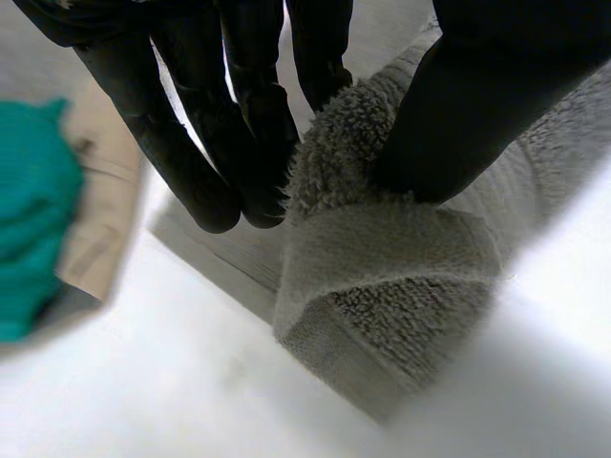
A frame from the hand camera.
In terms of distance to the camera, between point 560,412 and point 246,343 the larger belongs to point 246,343.
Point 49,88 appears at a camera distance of fifty-eight centimetres.
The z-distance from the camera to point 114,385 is twenty-eight centimetres.
